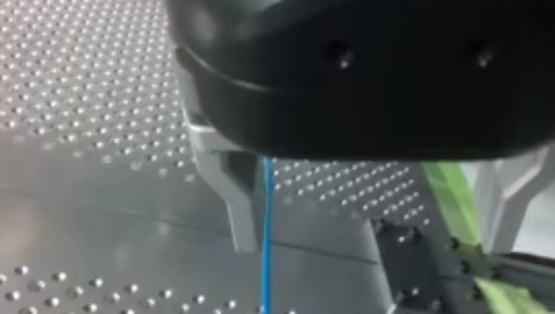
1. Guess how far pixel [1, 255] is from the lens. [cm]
about 37.0 cm
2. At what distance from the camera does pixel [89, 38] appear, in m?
about 0.618 m
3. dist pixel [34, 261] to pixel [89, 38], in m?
about 0.300 m
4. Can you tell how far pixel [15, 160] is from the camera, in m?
about 0.441 m
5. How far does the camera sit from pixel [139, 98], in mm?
about 560 mm
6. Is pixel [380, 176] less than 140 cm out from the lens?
yep
